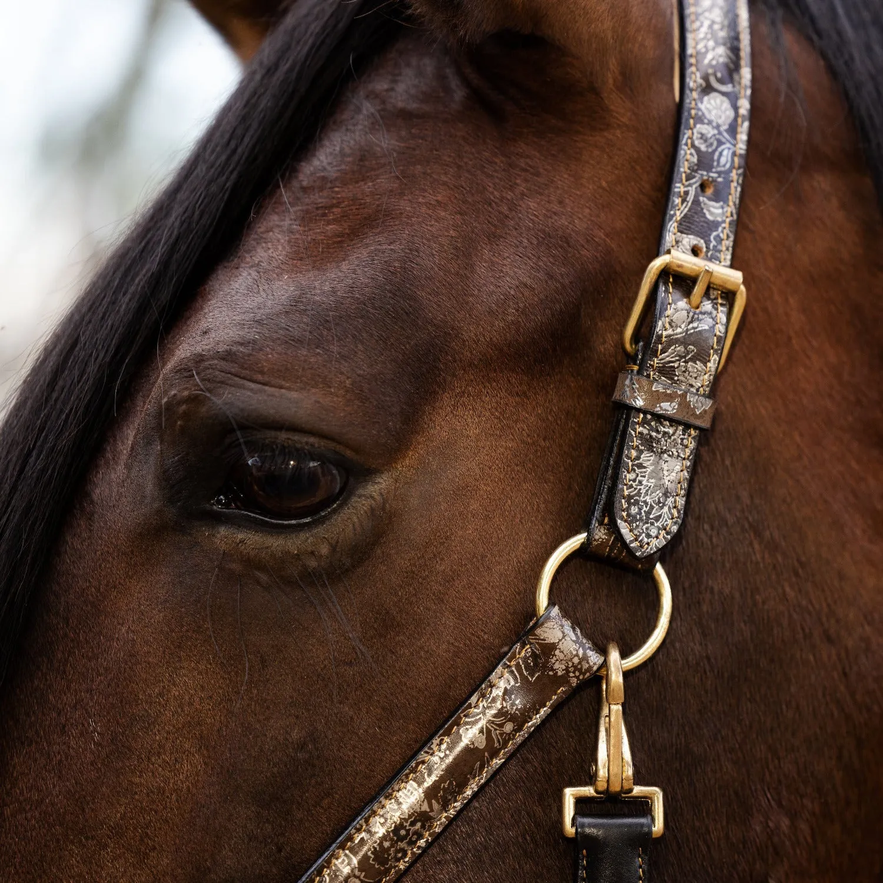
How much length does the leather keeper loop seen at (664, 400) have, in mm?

approx. 35 millimeters

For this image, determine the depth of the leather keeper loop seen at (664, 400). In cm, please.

approx. 43.4 centimeters

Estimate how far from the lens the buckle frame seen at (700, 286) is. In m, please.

approx. 0.438 meters

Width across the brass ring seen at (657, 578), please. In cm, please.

approx. 4.8 centimeters

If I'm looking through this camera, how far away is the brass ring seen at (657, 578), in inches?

approx. 17.3 inches

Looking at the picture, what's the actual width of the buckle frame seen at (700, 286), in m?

approx. 0.040 meters

